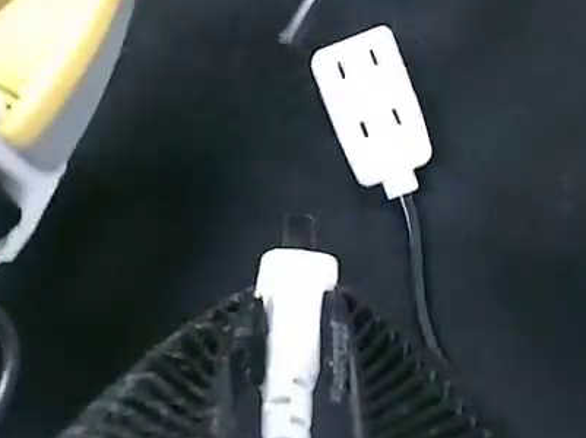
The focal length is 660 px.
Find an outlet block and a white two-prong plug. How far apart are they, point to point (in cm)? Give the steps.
Outlet block: at (374, 107), depth ≈ 22.3 cm
White two-prong plug: at (291, 355), depth ≈ 12.8 cm
Gap in the image plane ≈ 6.8 cm
Depth gap = 22.3 − 12.8 = 9.5 cm
Total distance = √(gap in the image plane² + depth gap²) = √(6.8² + 9.5²) = 11.7 cm
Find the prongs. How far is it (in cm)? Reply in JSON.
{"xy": [301, 228], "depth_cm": 14.9}
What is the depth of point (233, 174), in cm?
24.7
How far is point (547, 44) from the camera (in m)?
0.24
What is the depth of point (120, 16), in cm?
16.0
